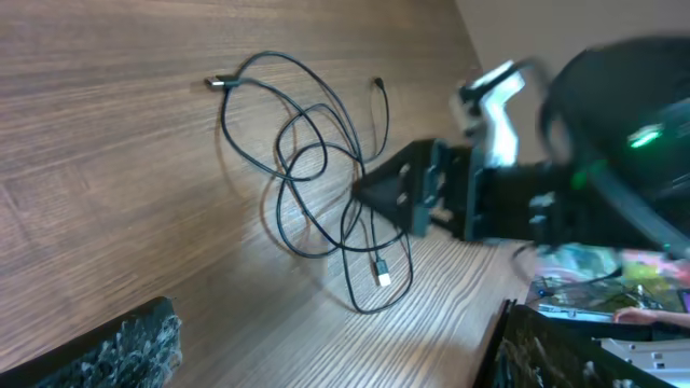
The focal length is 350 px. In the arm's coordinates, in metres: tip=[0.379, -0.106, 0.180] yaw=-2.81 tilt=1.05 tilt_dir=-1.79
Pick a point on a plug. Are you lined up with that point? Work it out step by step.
Plug: pixel (382, 268)
Where the gripper would land if lowered straight down: (141, 323)
Offset right in the image ≈ 0.252 m
Offset up in the image ≈ 0.069 m
Image right, in the arm's axes = (cos(yaw), sin(yaw)) = (cos(-2.81), sin(-2.81)) = (-0.946, -0.326)
Image up, in the arm's axes = (-sin(yaw), cos(yaw)) = (0.326, -0.946)
Move = offset right × image right + offset up × image up = 0.252 × (-0.946, -0.326) + 0.069 × (0.326, -0.946) = (-0.216, -0.147) m
Goal = tip + move = (0.379, -0.106) + (-0.216, -0.147) = (0.163, -0.253) m
Length of the move = √((-0.216)² + (-0.147)²) = 0.261 m
Lined up (within 0.02 m)? 0.261 ≥ 0.02, so no
